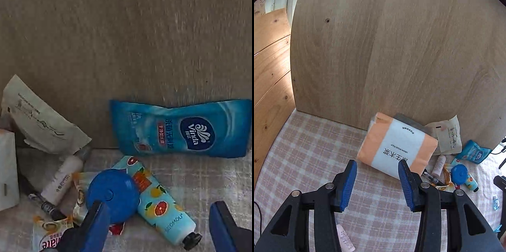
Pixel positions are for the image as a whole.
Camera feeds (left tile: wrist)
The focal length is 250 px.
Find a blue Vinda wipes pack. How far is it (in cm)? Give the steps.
Location: (182, 128)
Edge pixels: (113, 129), (250, 128)
Span in pixels = √((250 - 113)² + (129 - 128)²) = 137 px
Physical span ≈ 12.2 cm
Depth = focal length × physical span / span in pixels = 250 × 12.2 / 137 = 22.3 cm
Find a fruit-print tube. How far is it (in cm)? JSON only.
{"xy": [164, 209], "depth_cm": 20.1}
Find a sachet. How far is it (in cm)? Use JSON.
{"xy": [50, 234], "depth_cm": 20.8}
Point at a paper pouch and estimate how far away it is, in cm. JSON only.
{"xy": [40, 116], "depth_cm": 20.8}
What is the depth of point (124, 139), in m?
0.232
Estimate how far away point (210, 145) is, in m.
0.221
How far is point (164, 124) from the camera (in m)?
0.214
